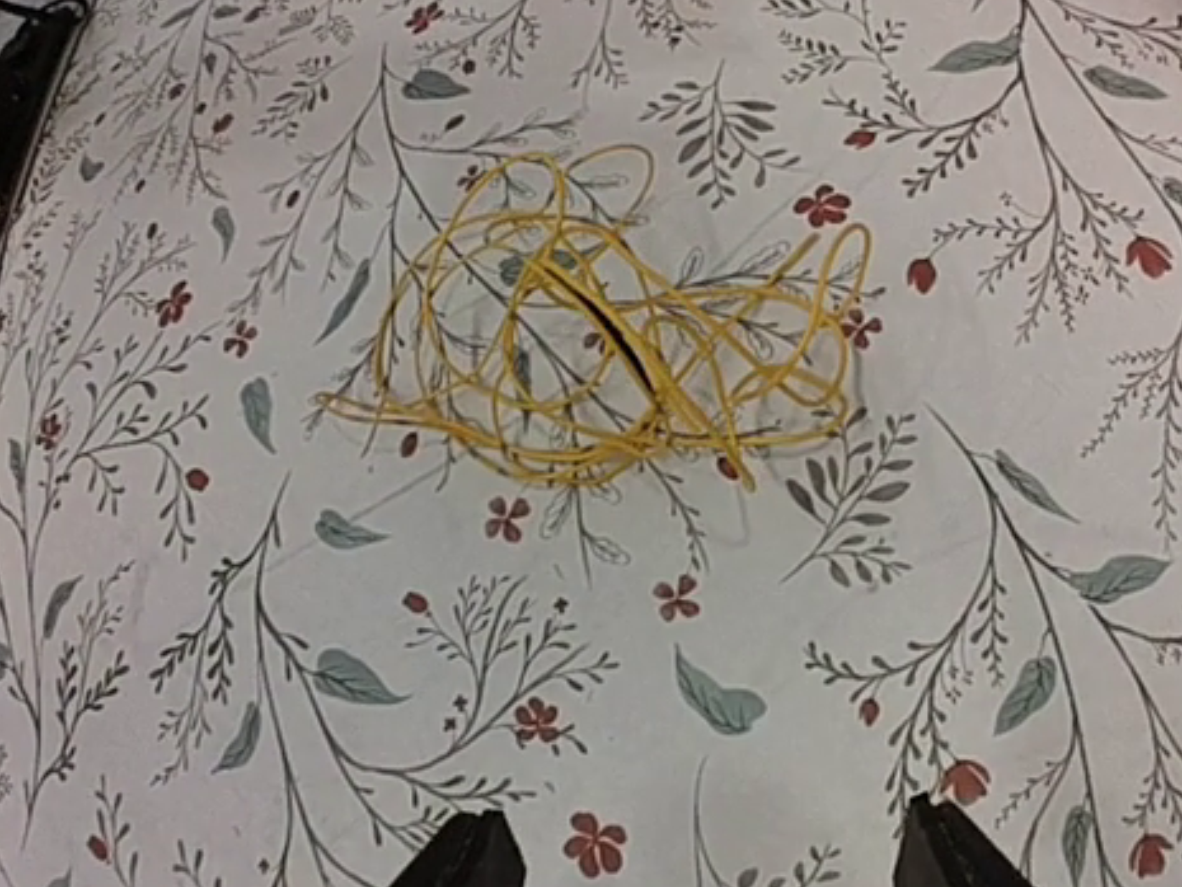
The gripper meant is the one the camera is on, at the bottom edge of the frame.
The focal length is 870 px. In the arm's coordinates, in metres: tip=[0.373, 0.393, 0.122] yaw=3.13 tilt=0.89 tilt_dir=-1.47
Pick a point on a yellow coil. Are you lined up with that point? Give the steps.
Yellow coil: at (672, 379)
Where the gripper would land, going straight down: (766, 816)
Gap right in the image ~ -0.021 m
Gap up in the image ~ 0.121 m
Image right, in the arm's axes = (cos(yaw), sin(yaw)) = (cos(3.13), sin(3.13)) = (-1.000, 0.012)
Image up, in the arm's axes = (-sin(yaw), cos(yaw)) = (-0.012, -1.000)
Move = gap right * image right + gap up * image up = -0.021 * (-1.000, 0.012) + 0.121 * (-0.012, -1.000) = (0.020, -0.121) m
Goal = tip + move = (0.373, 0.393) + (0.020, -0.121) = (0.393, 0.272) m
Distance to move = sqrt(0.020**2 + (-0.121)**2) = 0.123 m
Lined up (within 0.02 m)? 0.123 >= 0.02, so no
